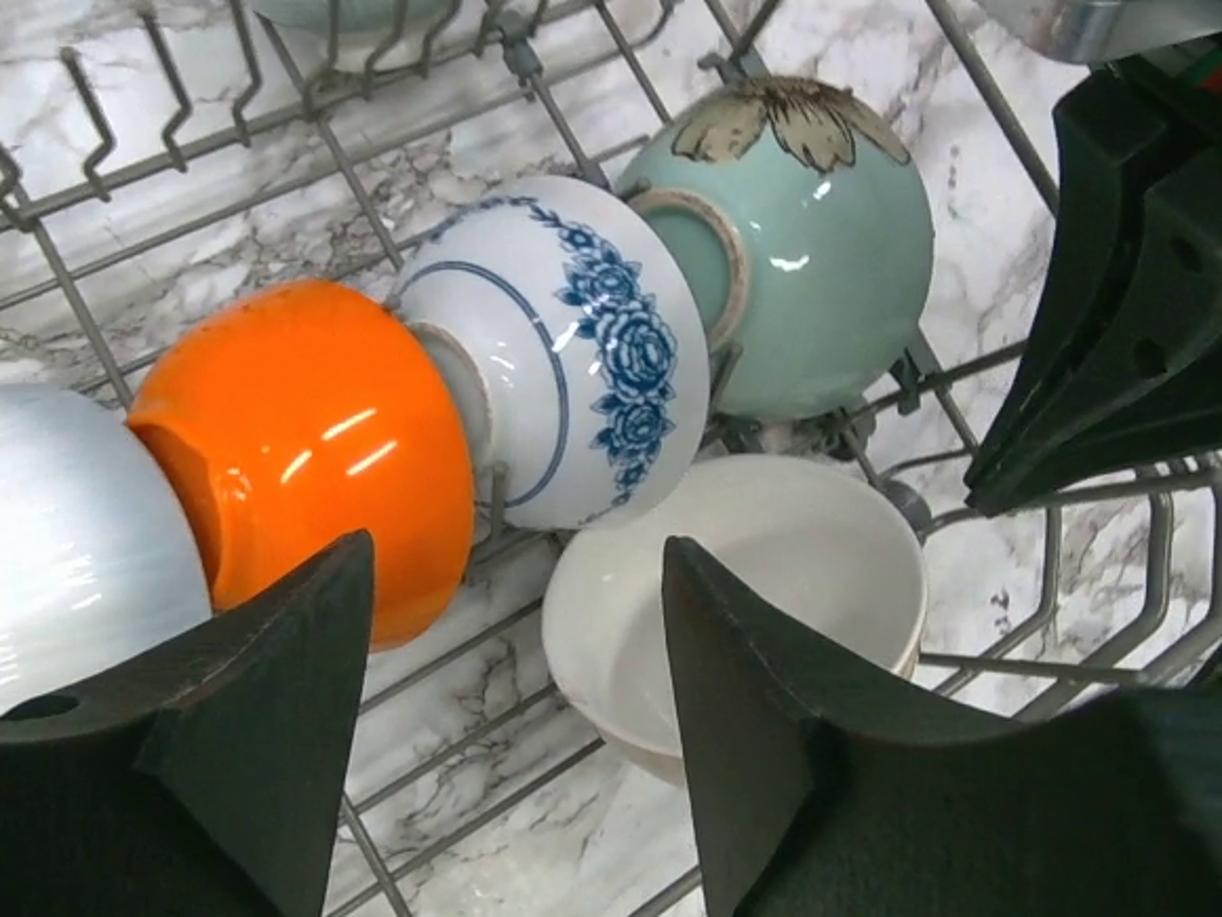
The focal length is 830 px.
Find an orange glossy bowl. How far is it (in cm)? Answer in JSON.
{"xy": [298, 420], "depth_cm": 20.9}
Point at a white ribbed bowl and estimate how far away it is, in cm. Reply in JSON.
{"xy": [34, 551], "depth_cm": 18.0}
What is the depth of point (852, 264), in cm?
24.9
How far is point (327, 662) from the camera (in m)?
0.120
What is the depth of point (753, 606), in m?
0.108
